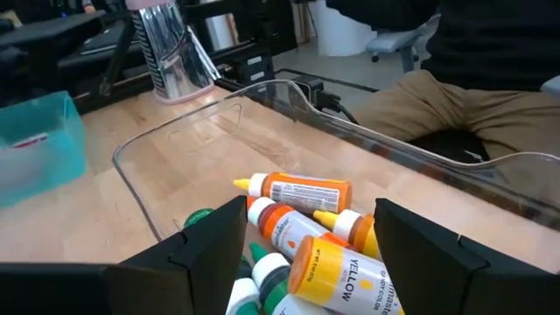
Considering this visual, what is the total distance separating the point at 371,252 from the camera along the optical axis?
8.44 inches

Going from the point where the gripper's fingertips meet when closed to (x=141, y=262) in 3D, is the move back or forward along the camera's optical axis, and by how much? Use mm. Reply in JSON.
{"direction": "back", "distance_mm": 51}

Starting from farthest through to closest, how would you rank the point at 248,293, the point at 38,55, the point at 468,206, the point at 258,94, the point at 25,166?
the point at 38,55 → the point at 258,94 → the point at 25,166 → the point at 468,206 → the point at 248,293

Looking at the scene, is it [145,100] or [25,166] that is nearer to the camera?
[25,166]

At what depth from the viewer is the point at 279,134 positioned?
0.427 meters

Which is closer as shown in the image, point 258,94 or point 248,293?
point 248,293

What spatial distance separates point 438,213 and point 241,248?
231mm

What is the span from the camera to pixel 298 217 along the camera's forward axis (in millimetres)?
244

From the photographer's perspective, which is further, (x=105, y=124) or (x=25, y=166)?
(x=105, y=124)

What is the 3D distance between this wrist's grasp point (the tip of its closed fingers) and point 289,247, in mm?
134

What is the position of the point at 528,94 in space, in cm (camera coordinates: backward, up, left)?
(-62.8, 14.9, -55.0)

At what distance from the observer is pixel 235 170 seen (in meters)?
0.370

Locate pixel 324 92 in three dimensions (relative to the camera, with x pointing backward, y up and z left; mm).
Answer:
(-417, 100, -61)

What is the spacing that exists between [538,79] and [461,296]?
0.767m

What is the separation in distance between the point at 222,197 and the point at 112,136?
321 mm

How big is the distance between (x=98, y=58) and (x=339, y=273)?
3.257 ft

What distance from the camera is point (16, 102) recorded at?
1.802 feet

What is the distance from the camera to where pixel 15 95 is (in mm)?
544

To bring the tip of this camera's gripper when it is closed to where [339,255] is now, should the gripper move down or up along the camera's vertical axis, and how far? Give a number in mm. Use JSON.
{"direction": "down", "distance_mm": 44}

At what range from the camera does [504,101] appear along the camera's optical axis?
2.160 feet

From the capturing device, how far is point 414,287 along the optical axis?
78 millimetres

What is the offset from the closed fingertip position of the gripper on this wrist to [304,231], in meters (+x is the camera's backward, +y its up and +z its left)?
(-0.123, -0.039, -0.007)

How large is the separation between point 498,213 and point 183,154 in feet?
1.268

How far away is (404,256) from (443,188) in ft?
0.793

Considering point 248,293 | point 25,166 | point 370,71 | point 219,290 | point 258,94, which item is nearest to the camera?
point 219,290

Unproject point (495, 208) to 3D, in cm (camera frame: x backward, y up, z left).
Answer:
(-25.7, -4.4, -19.5)

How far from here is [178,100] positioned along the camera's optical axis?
23.46 inches
